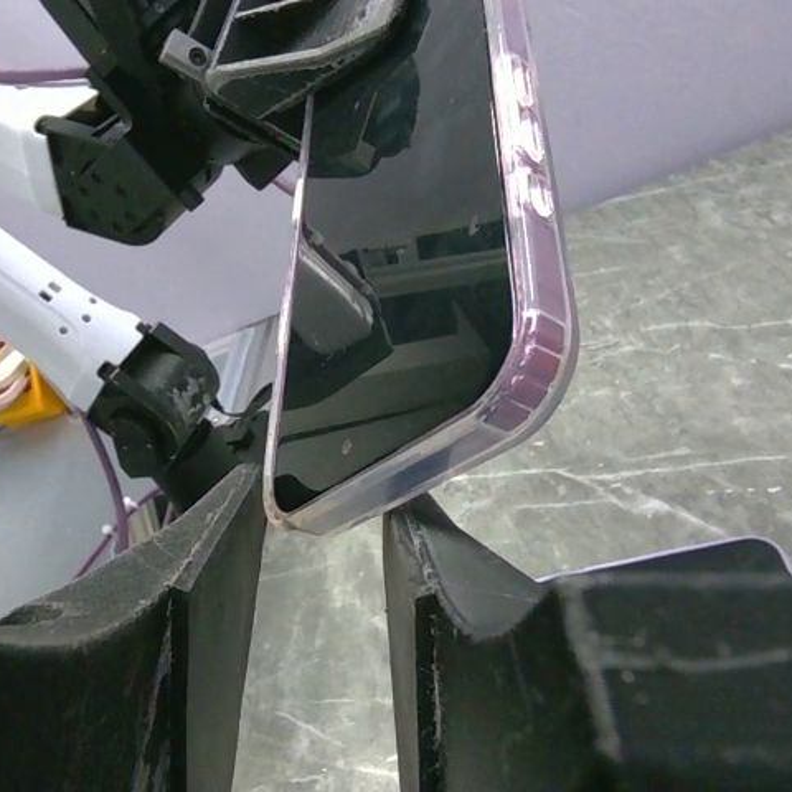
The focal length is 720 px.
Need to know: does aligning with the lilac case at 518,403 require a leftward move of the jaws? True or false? False
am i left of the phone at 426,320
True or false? True
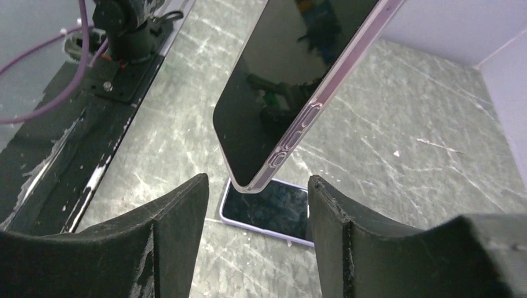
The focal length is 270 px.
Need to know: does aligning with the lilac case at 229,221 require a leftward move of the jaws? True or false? True
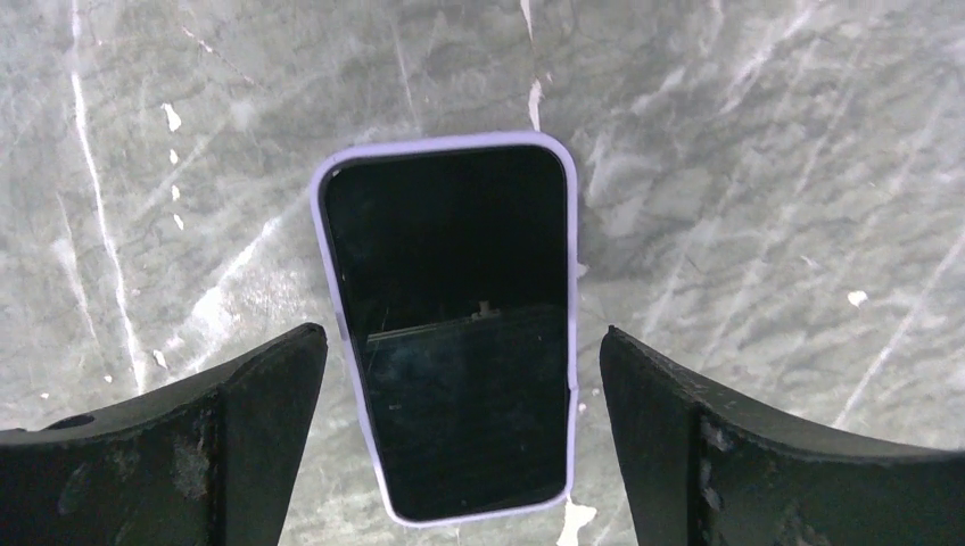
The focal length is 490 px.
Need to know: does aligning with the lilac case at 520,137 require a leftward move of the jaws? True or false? False
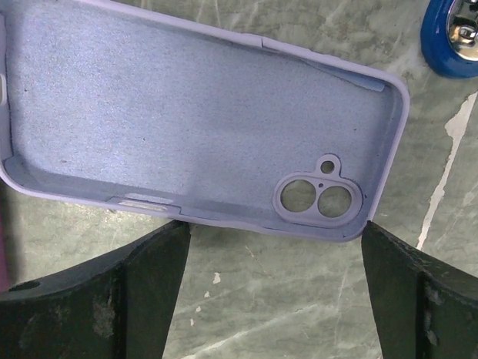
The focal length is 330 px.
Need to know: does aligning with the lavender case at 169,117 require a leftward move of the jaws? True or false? True
